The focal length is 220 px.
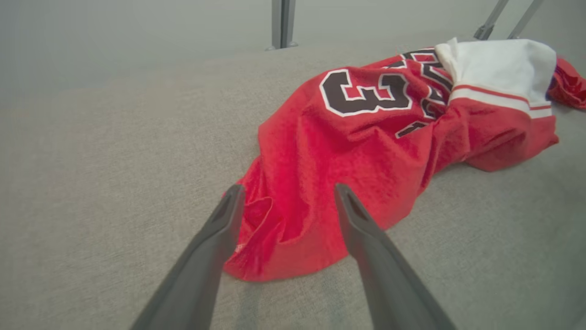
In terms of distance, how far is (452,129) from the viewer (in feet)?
0.578

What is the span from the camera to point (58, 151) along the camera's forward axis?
207mm

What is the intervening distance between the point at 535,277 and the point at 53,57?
82.3 centimetres

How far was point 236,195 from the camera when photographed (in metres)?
0.092

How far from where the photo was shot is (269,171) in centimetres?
17.3

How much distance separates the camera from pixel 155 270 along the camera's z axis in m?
0.153

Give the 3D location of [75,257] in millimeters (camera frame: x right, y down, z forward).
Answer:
(-155, 59, 152)

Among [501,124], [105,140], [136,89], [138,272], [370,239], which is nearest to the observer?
[370,239]

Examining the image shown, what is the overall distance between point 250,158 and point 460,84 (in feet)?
0.638

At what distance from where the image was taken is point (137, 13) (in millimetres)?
457

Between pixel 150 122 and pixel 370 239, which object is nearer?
pixel 370 239

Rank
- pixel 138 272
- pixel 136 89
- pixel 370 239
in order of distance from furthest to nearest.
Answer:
pixel 136 89, pixel 138 272, pixel 370 239

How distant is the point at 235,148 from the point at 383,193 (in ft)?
0.465

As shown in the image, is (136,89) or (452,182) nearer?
(452,182)

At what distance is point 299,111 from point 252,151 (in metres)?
0.064

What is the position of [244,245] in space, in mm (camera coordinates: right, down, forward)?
(-32, 46, 145)

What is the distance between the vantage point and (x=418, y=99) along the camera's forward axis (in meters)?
0.190

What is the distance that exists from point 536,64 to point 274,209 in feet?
0.930

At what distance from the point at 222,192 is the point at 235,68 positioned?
0.218 metres

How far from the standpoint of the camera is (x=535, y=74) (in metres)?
0.203

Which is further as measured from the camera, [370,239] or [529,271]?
[529,271]

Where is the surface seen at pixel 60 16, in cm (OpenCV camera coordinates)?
(-45.3, -30.9, 40.0)

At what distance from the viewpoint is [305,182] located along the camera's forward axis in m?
0.159
